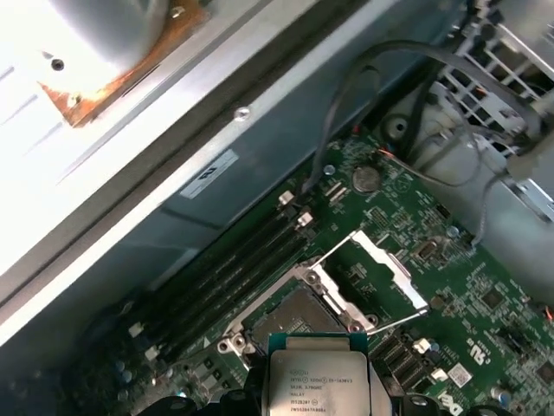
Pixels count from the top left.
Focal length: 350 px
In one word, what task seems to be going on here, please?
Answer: Assembly
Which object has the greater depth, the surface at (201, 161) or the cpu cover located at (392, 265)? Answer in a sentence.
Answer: It's the cpu cover located at (392, 265).
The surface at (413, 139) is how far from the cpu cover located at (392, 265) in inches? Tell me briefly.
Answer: Approximately 4.1 in.
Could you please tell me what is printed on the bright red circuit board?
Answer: The circuit board is actually green, not red, and has small white markings on it.
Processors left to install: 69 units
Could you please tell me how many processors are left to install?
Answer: 69 units
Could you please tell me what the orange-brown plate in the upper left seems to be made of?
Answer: Copper
